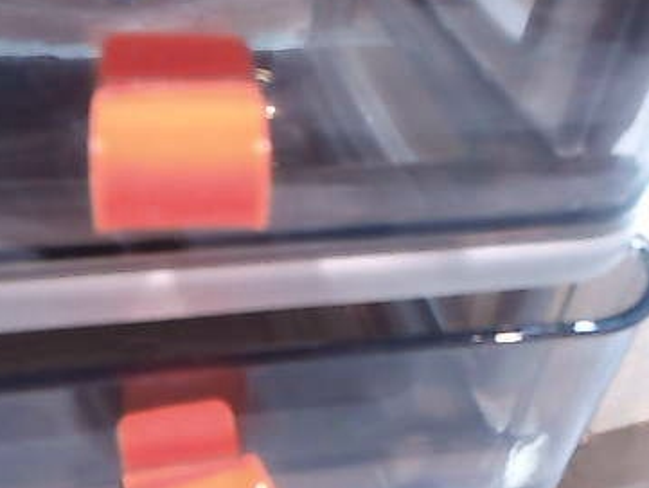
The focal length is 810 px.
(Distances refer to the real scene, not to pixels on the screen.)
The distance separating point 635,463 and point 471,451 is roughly 2.2in.
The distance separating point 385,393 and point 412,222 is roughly 1.1in.
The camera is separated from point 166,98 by 2.8in.
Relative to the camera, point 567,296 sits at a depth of 4.7in.
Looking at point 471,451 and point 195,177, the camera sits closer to point 195,177.
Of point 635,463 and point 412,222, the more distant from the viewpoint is point 635,463.
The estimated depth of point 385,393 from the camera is 4.6in.
